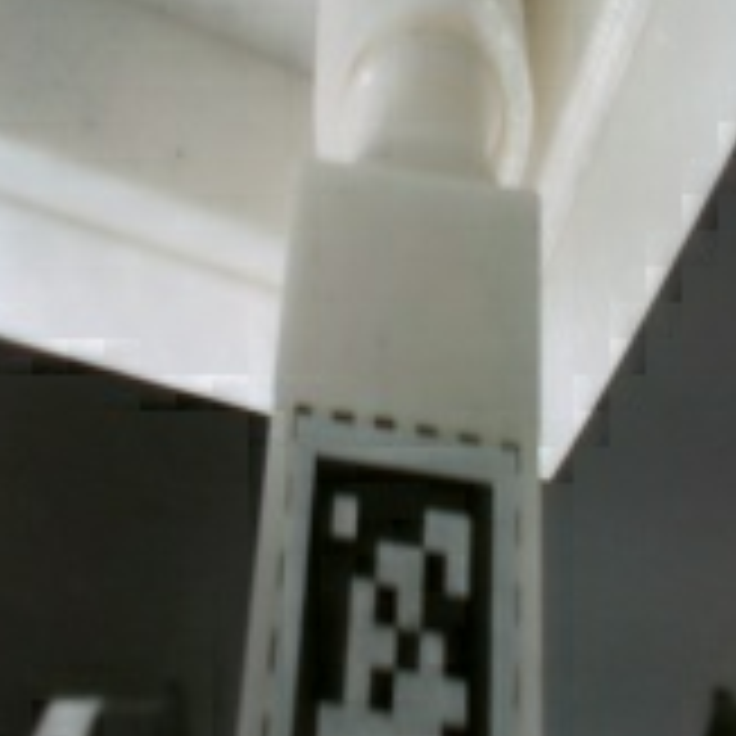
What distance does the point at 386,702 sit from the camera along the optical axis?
73 mm

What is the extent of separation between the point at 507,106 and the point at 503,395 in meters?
0.030

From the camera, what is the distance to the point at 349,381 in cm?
8.1

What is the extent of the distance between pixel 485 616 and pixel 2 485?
0.175 meters

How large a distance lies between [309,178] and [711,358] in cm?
13.0

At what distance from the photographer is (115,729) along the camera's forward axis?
7.6 centimetres

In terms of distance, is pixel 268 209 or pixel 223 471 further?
pixel 223 471

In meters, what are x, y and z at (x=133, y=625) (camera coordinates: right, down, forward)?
(-0.079, 0.049, 0.245)

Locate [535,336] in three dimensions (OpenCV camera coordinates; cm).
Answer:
(1.9, -0.2, 8.2)

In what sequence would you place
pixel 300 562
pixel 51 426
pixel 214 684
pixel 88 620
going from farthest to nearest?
pixel 214 684
pixel 88 620
pixel 51 426
pixel 300 562

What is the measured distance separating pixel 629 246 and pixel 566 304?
0.49 inches

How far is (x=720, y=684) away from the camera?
263 millimetres

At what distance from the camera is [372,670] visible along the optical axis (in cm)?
7.4

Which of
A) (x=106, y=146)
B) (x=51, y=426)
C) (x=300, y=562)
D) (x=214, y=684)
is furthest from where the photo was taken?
(x=214, y=684)

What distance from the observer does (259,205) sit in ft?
0.383

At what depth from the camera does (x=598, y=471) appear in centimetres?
20.0

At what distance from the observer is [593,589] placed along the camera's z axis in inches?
9.08

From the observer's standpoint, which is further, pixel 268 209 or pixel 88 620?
pixel 88 620

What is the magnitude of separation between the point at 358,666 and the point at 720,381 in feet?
0.464

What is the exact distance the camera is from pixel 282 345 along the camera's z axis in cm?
8.2

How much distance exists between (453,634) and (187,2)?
0.082 metres

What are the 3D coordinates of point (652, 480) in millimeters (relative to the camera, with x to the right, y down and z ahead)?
(82, 18, 202)

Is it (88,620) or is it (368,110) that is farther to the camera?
(88,620)
